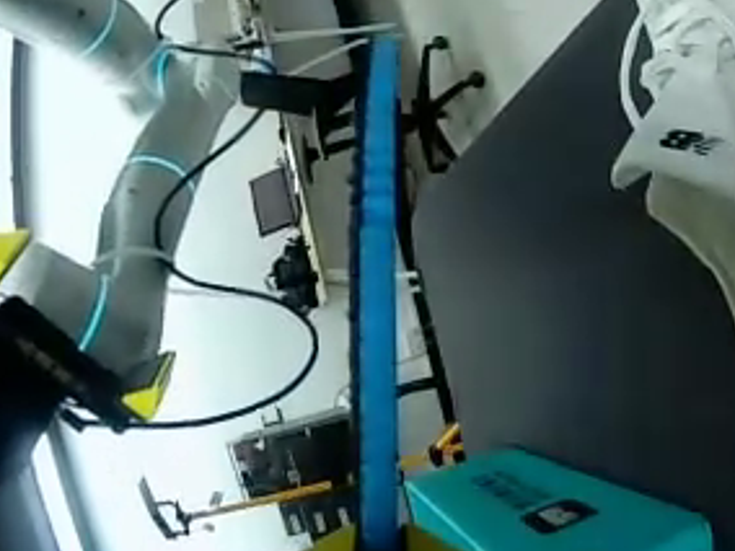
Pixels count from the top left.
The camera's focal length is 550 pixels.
Question: Judge whether the spot at pixel (443,412) lies more than 7 m away from the camera. Answer yes or no.
Answer: no

Question: What's the depth of the spot at pixel (446,146) in this frame? In m, please. Digits only.
Answer: 2.41

Question: Which is nearer in depth, the spot at pixel (153,469) or the spot at pixel (518,500)?
Answer: spot at pixel (518,500)

Question: What is the depth value of the spot at pixel (247,210)? In m, please. Digits only.
Answer: 3.17

Question: What's the as-the-crow-flies distance from the spot at pixel (247,210) to the spot at pixel (153,469)? In m, please. Digits only.
Answer: 1.63

